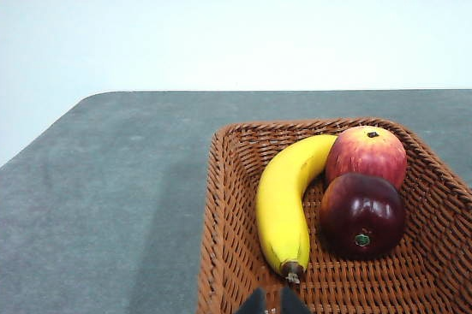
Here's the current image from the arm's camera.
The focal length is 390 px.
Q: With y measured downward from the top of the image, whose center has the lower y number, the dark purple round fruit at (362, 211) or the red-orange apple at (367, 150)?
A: the red-orange apple
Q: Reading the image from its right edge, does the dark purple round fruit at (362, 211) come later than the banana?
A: no
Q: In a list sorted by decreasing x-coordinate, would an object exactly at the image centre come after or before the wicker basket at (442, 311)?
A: after
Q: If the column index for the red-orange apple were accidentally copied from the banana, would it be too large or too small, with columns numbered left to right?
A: too small
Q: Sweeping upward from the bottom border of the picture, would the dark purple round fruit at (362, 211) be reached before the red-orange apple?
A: yes
